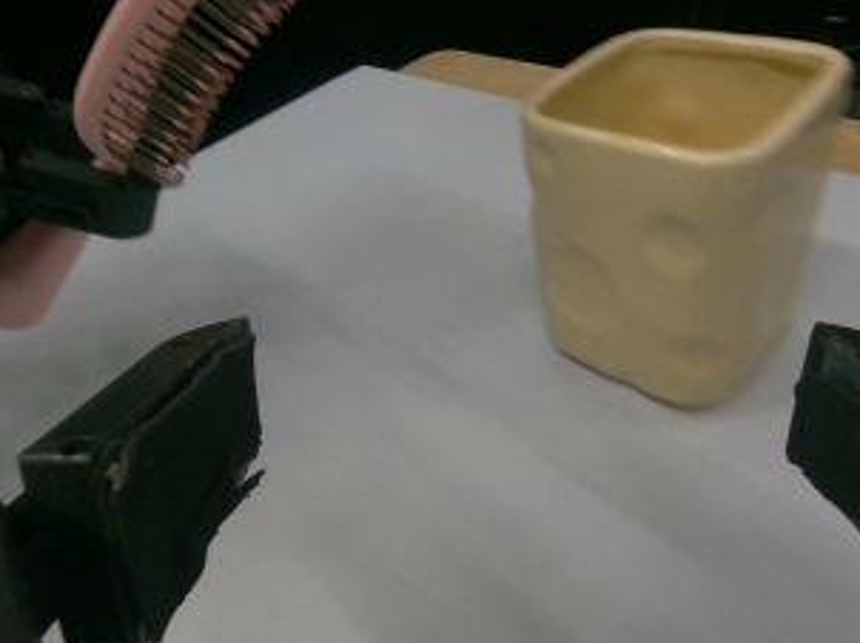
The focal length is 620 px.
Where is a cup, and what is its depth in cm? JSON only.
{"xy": [676, 214], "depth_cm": 17.5}
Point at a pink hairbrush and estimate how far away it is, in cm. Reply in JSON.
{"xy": [163, 75], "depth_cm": 17.8}
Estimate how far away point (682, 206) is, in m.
0.172
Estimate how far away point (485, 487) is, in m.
0.228
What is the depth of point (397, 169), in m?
0.421
